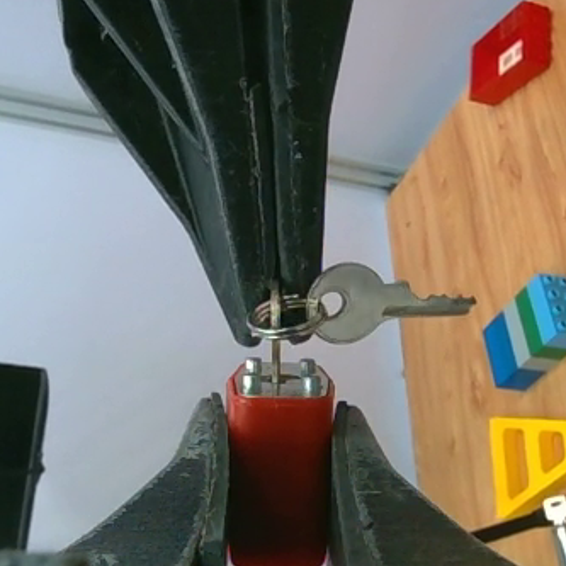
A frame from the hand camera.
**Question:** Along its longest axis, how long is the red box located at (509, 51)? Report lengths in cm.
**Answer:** 11.0

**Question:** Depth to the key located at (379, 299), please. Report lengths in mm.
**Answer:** 130

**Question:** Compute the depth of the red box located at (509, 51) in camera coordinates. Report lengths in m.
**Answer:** 0.744

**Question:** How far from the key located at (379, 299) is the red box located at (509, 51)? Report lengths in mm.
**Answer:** 704

